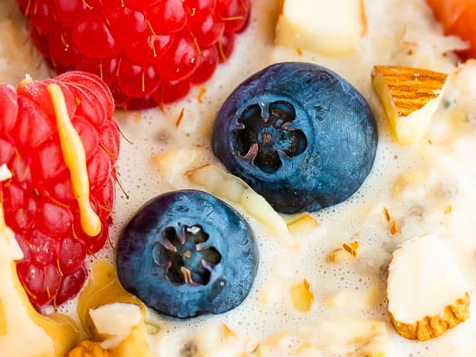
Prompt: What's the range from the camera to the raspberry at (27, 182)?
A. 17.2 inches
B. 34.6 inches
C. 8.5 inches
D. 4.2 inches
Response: C

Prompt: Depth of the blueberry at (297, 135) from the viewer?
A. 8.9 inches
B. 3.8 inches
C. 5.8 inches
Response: A

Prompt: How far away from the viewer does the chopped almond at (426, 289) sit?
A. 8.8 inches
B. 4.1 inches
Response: A

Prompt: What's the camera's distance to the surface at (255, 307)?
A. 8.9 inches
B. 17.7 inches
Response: A

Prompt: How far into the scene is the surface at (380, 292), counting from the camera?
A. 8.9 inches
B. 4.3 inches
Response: A

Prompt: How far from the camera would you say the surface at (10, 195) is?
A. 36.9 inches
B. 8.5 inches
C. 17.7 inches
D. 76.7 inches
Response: B

